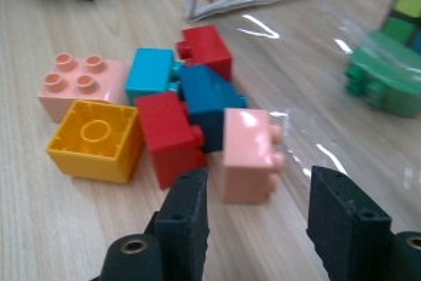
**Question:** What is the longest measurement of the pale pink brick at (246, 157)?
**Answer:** 4 cm

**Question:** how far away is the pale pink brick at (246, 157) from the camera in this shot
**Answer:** 12 cm

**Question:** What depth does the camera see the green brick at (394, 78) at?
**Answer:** 16 cm

